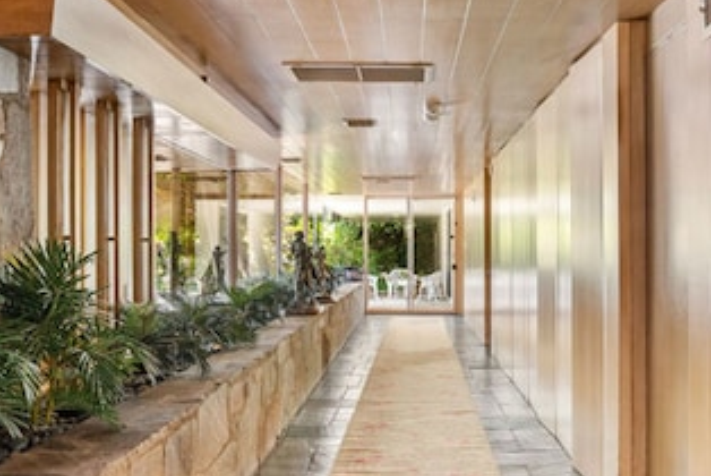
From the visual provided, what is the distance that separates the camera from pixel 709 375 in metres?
2.40

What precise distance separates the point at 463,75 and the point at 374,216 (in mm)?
10696

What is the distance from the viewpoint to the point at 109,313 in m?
3.81

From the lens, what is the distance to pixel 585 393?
4159 mm

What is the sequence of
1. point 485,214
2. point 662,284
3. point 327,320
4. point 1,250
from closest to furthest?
point 1,250, point 662,284, point 327,320, point 485,214

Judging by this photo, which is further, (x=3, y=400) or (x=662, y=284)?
(x=662, y=284)

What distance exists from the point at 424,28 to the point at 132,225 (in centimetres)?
200

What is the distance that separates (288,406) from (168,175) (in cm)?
208

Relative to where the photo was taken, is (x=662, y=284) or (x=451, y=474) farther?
(x=451, y=474)

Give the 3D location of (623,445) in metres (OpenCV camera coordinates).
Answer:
(1.29, 0.99, 3.51)

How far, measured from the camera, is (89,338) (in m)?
2.68

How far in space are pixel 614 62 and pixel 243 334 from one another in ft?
9.01

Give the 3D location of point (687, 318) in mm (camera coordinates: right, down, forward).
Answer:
(1303, 315, 2863)

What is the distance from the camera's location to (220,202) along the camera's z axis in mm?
7154

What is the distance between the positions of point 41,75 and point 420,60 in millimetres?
1902

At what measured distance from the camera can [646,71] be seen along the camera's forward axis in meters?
3.42

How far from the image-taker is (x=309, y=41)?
372 centimetres

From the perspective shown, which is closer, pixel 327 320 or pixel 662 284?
pixel 662 284

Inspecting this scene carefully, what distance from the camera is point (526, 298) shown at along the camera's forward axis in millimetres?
6321

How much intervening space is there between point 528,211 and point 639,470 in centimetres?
305

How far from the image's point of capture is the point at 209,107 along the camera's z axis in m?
4.36

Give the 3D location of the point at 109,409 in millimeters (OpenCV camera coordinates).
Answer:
(-800, 564, 2553)

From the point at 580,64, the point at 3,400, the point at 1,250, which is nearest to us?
the point at 3,400
